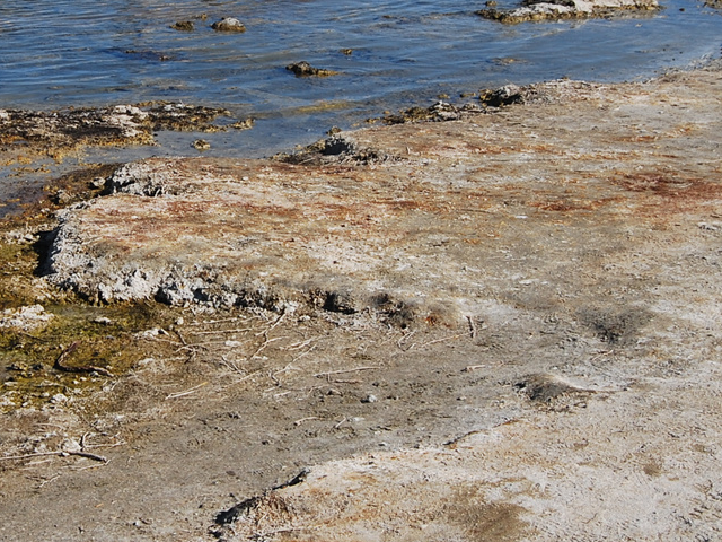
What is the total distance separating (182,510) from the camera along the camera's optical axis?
8.89 metres

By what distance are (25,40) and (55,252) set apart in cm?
1157

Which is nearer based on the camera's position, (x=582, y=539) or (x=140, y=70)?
(x=582, y=539)

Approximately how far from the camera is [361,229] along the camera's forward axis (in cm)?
1379

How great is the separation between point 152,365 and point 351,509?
9.99ft

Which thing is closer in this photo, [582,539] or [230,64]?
[582,539]

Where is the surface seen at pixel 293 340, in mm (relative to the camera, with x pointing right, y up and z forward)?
(-622, -630, 11627)

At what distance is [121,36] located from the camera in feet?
78.6

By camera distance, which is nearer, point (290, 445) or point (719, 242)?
point (290, 445)

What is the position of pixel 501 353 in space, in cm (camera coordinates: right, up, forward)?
(120, -71, 1148)

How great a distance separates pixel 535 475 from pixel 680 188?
729 cm

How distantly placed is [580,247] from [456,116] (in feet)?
19.9

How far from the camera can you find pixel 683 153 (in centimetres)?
1723

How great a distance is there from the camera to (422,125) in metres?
18.5

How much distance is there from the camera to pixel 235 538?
27.7 ft

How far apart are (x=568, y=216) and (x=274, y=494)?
668 cm

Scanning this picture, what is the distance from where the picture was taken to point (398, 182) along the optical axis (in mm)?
15538

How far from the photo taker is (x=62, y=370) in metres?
11.0

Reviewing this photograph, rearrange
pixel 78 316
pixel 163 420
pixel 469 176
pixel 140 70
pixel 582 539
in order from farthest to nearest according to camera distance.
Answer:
pixel 140 70
pixel 469 176
pixel 78 316
pixel 163 420
pixel 582 539

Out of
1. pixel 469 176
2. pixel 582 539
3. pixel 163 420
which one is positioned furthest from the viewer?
pixel 469 176

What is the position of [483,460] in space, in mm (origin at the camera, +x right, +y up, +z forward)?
(861, -1362, 9543)

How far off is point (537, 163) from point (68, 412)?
27.0ft

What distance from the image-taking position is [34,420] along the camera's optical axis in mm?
10077
